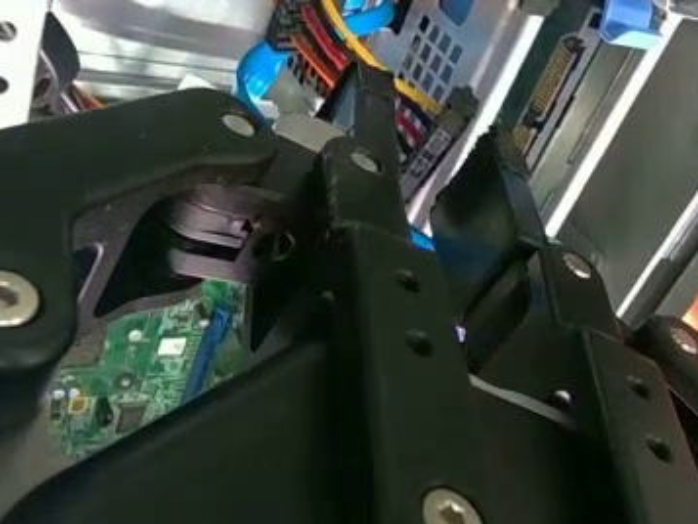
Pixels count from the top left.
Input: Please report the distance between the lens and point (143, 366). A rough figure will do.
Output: 417 millimetres
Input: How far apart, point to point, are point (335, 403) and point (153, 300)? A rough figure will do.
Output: 43 millimetres
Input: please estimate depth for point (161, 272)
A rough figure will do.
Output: 113 millimetres
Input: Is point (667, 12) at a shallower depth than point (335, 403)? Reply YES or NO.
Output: NO
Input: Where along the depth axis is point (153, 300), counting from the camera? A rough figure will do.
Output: 112 millimetres
